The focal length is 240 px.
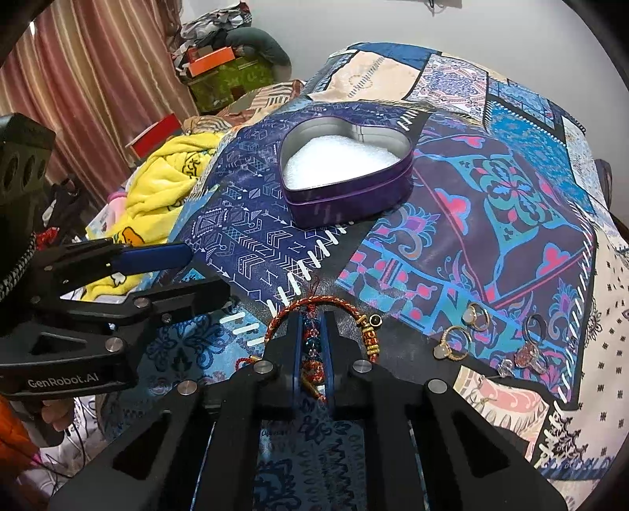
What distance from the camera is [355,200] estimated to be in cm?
14.5

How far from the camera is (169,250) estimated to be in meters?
0.143

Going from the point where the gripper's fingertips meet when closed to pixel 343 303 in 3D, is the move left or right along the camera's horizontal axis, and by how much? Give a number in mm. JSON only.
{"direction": "right", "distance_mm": 18}

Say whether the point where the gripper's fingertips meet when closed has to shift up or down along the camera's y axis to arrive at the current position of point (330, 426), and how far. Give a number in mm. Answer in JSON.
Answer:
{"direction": "down", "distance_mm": 41}

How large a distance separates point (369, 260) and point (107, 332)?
0.140 meters

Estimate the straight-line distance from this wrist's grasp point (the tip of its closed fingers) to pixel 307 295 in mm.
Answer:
17

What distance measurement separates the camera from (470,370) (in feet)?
0.320

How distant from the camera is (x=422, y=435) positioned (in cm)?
5.5

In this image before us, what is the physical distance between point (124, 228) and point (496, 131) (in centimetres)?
71.4

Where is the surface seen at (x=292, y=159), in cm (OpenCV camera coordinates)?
(-1.0, -7.6, 17.2)

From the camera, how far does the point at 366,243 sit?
0.147 m

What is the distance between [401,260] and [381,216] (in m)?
0.037

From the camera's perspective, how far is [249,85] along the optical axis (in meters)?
1.245

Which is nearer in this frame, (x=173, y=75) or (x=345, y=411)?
(x=345, y=411)

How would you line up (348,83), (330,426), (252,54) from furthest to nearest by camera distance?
(252,54), (348,83), (330,426)

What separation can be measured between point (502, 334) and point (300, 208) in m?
0.150

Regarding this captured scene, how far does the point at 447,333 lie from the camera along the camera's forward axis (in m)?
0.112

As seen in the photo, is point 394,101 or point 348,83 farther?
point 348,83

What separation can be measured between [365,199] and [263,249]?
7.2 centimetres

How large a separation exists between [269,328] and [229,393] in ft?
0.186

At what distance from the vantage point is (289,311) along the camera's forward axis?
0.417ft

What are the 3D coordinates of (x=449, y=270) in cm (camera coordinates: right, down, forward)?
(8.7, 0.6, 13.1)

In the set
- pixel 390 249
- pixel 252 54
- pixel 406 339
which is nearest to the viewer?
pixel 406 339

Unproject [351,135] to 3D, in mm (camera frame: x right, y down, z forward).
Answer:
(37, -103, 180)

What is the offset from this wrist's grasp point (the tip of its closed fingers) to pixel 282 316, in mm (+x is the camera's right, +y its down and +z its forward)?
(-14, -7, -3)

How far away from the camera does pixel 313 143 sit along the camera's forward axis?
7.20 inches

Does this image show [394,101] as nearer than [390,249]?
No
